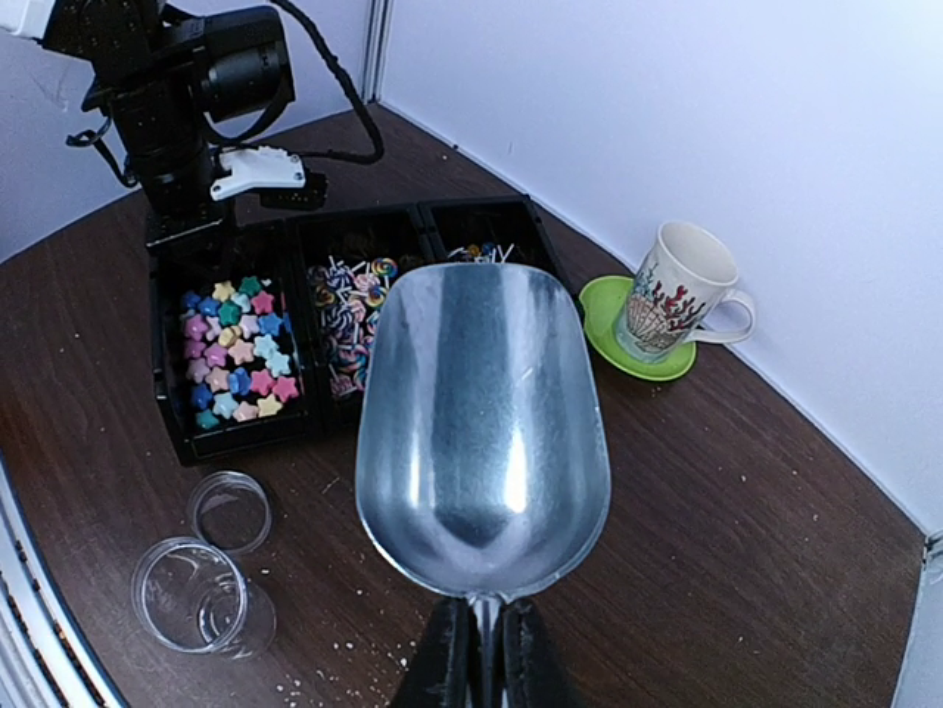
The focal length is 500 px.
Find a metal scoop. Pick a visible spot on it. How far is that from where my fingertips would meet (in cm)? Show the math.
Where the fingertips would meet: pixel (486, 618), depth ≈ 9.2 cm
Metal scoop: pixel (482, 460), depth ≈ 12.6 cm
Forward = object depth - fingertip depth = 12.6 - 9.2 = 3.4 cm
Right of the fingertips ≈ -0.1 cm
Down from the fingertips ≈ -2.6 cm
Straight-line distance = sqrt(forward^2 + right^2 + down^2) = sqrt(3.4^2 + (-0.1)^2 + (-2.6)^2) = 4.3 cm
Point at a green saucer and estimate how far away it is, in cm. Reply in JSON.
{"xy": [604, 295], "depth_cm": 57.4}
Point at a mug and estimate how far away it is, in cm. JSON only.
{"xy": [685, 276], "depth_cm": 42.7}
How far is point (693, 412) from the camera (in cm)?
50.9
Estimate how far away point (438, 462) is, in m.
0.125
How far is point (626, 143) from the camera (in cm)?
57.0
